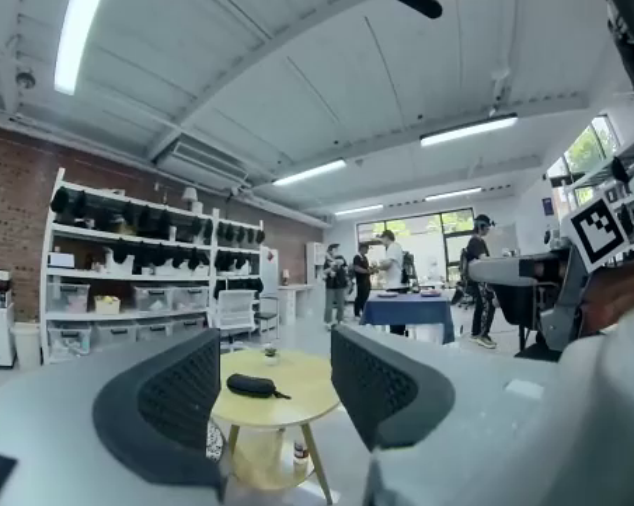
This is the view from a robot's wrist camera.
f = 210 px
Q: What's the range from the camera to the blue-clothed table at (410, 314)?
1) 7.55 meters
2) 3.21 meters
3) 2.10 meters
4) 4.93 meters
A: 3
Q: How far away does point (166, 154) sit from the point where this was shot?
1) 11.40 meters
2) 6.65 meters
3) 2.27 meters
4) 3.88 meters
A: 3
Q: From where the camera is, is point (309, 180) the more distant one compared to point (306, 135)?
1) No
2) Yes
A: 2
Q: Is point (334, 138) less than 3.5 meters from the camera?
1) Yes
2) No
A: 1
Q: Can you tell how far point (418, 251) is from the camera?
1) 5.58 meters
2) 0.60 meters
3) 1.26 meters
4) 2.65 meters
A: 1
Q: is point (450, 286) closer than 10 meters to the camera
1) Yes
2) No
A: 1
